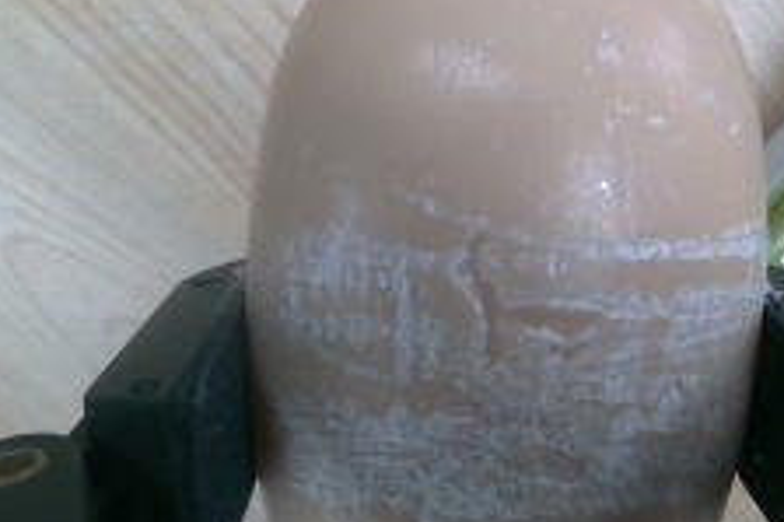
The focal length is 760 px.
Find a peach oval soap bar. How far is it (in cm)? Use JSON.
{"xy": [505, 236], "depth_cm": 6.8}
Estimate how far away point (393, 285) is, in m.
0.071
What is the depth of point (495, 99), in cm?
6.7
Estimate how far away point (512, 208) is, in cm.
6.8
